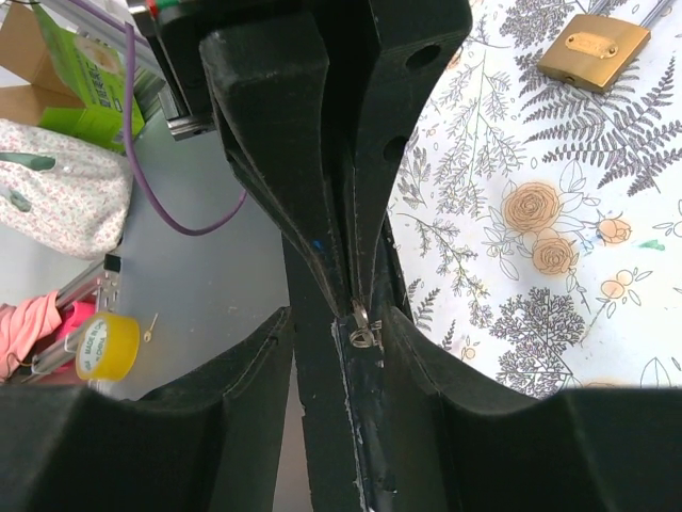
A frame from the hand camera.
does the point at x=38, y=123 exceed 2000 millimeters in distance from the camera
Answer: nope
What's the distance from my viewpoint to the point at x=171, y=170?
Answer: 694 millimeters
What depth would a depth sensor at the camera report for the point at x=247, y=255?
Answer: 503 millimeters
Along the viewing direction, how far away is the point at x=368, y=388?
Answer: 353 millimeters
